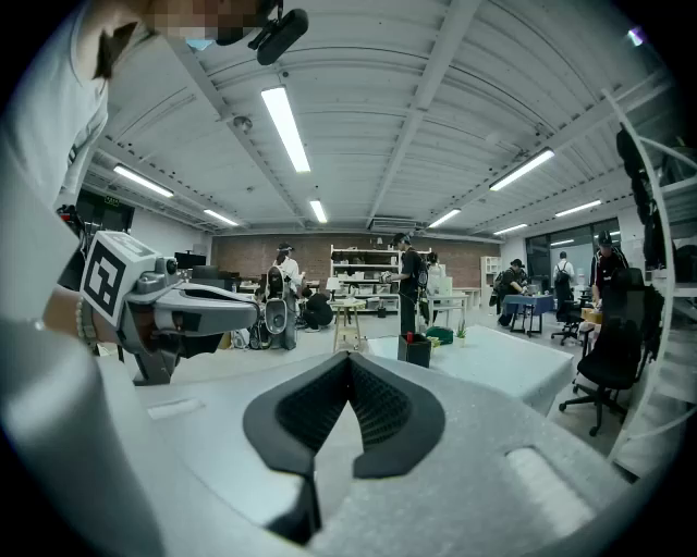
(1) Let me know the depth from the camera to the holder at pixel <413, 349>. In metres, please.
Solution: 0.472 m
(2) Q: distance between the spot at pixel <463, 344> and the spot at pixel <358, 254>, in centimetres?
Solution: 400.3 cm
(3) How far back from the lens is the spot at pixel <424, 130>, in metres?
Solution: 1.503 m
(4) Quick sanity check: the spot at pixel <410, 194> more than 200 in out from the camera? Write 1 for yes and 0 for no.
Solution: 0
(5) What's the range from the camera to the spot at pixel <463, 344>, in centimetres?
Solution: 64.1 cm
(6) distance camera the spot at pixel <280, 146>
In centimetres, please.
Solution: 181.3 cm
